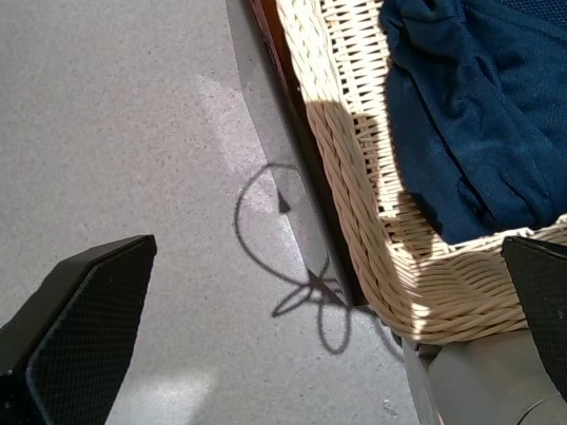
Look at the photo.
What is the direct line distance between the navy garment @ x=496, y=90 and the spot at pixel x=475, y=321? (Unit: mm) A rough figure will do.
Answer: about 133 mm
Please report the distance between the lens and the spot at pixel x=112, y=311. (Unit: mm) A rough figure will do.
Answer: about 87 mm
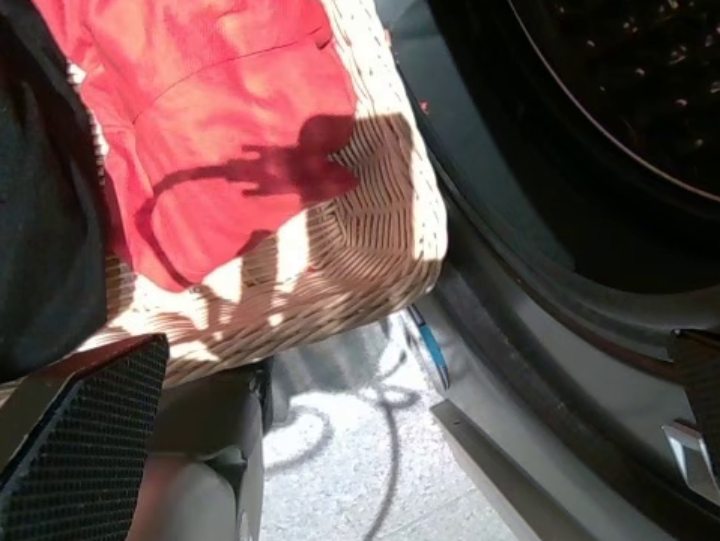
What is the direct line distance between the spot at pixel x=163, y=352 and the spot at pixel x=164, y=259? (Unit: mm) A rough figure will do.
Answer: about 189 mm
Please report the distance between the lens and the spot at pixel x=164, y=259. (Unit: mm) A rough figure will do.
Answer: about 282 mm
